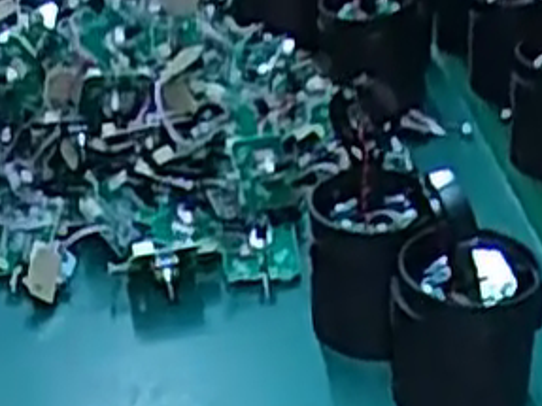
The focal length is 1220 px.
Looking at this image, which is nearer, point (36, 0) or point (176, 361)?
point (176, 361)

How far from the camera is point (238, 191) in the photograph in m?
0.602

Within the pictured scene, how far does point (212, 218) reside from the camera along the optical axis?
61.1 cm

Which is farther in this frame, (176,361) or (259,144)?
(259,144)

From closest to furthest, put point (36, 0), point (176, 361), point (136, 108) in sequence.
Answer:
point (176, 361), point (136, 108), point (36, 0)

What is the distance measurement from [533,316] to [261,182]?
17.2cm

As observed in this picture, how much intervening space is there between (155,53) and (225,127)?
0.071m

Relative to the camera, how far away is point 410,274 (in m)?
0.495

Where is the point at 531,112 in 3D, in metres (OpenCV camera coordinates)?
(0.142, -0.050, 0.685)

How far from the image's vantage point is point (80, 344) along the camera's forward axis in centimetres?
56.0

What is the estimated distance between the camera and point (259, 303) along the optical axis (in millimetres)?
590

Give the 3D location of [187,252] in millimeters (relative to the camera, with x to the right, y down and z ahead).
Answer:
(-40, 24, 593)

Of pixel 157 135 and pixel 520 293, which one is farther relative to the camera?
pixel 157 135

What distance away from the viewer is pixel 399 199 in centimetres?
54.4

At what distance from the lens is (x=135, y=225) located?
0.619 m

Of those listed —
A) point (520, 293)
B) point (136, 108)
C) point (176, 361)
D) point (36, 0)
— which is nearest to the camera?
point (520, 293)

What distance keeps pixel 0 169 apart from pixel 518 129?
287mm

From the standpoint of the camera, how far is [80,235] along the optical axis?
59.6 cm

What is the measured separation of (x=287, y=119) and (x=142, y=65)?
84mm

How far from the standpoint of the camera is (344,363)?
1.761 ft

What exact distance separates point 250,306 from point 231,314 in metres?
0.011

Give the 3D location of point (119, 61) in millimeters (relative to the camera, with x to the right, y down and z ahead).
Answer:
(-83, -78, 671)

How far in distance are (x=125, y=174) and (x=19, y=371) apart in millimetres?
135
